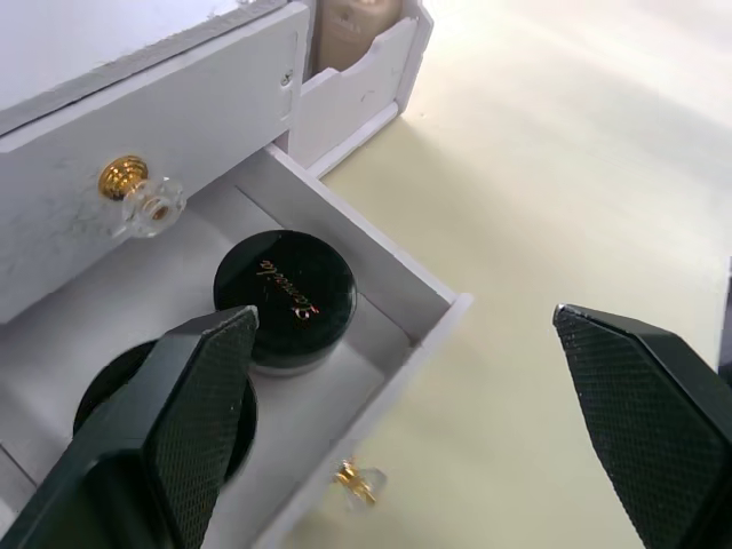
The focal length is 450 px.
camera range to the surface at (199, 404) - 69 millimetres
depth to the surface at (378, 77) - 231 millimetres
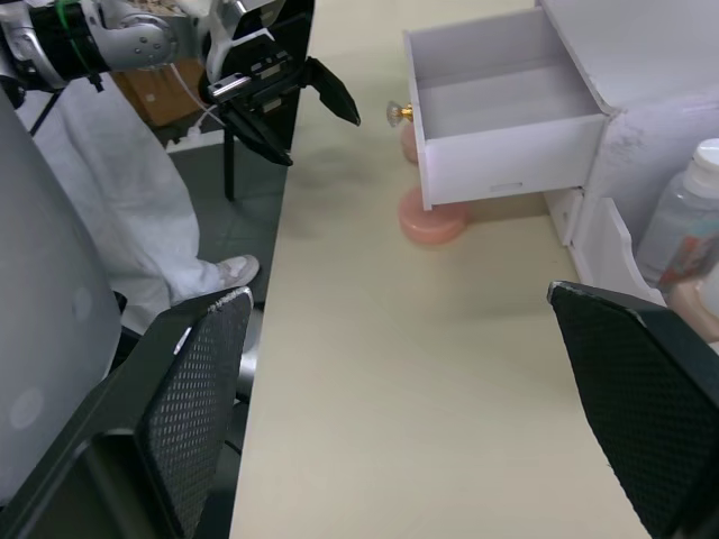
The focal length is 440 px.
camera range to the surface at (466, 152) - 237 millimetres
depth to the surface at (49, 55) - 337 millimetres
